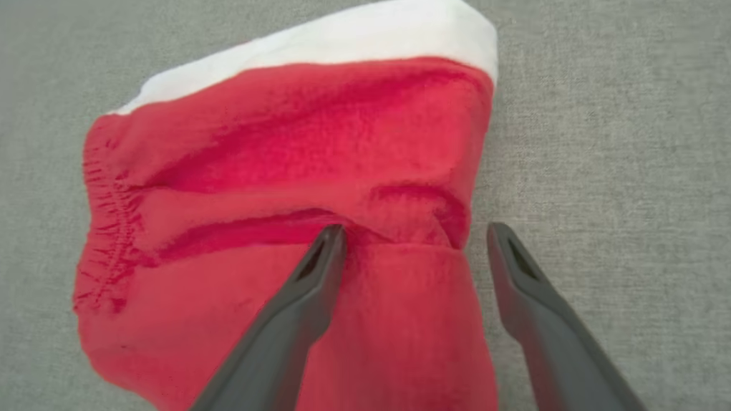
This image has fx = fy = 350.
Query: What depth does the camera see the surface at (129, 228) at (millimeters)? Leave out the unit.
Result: 140
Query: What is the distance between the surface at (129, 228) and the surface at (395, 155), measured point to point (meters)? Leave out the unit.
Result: 0.106
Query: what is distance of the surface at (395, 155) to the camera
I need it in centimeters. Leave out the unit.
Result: 10.9
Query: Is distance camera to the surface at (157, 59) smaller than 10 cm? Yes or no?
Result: no
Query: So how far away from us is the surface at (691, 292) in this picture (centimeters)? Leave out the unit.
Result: 10.7
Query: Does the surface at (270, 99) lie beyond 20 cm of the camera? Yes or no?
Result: no
